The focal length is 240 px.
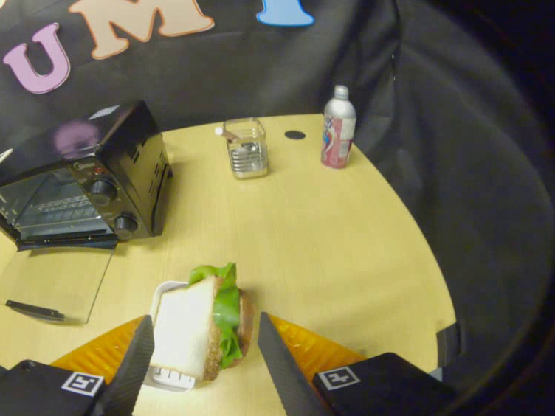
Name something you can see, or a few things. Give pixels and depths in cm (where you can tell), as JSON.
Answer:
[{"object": "sandwich", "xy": [206, 326]}, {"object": "small white tray", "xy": [165, 378], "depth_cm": 19.0}, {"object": "bottle", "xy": [338, 127], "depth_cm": 43.5}, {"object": "clear glass jar", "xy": [246, 147]}, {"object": "worktop", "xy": [320, 245], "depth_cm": 37.4}, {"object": "toaster oven", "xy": [77, 178], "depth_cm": 22.7}]

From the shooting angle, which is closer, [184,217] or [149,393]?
[149,393]

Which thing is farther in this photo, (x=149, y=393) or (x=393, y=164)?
(x=393, y=164)

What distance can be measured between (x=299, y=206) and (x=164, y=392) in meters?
0.393

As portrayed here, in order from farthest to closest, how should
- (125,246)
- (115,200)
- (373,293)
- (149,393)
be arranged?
(125,246) → (373,293) → (115,200) → (149,393)

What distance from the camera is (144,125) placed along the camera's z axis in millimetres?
363

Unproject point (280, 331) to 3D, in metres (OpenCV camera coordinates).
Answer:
(0.006, 0.077, 0.118)

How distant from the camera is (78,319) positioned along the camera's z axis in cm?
22.9

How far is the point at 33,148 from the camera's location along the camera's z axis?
0.254 meters

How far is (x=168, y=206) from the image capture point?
17.06 inches

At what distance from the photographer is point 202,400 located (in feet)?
0.582

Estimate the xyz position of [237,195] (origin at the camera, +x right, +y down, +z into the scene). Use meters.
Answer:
(-0.077, -0.027, 0.461)

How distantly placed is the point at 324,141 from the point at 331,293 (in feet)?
1.115

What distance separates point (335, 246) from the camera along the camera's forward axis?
373 millimetres

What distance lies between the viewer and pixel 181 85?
58.9 centimetres

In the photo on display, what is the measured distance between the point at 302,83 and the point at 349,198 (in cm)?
44.9

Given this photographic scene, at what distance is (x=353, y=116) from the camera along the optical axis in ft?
1.374

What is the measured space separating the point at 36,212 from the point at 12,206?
0.224 feet
